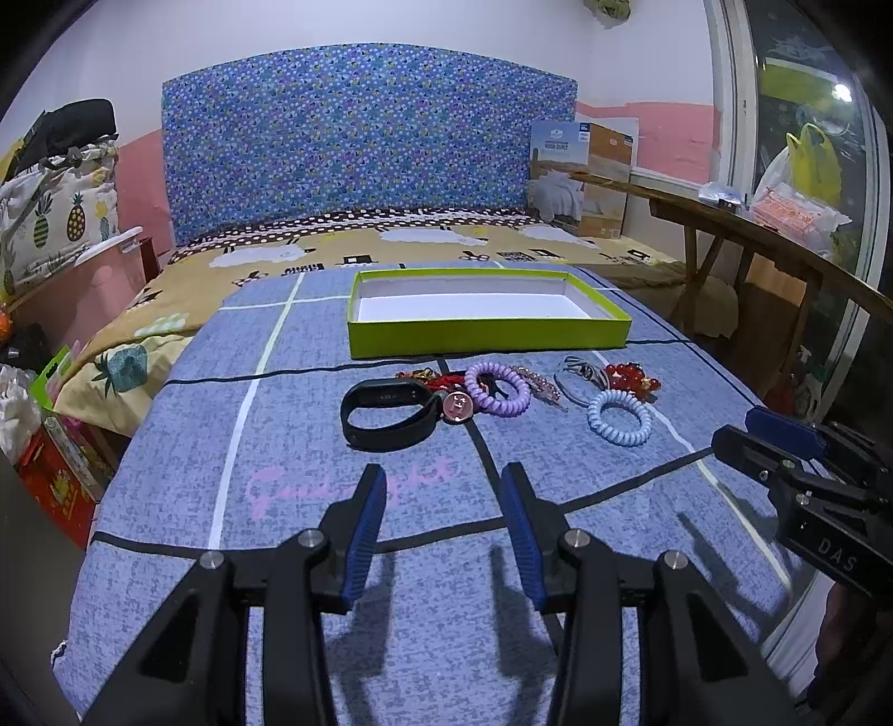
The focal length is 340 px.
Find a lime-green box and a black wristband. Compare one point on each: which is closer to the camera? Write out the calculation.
Lime-green box: pixel (447, 308), depth ≈ 38.0 cm
Black wristband: pixel (383, 391), depth ≈ 23.3 cm
Compare the depths: 23.3 < 38.0
Closer to the camera: black wristband
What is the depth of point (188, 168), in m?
0.920
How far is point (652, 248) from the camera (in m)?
1.224
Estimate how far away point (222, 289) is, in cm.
61.4
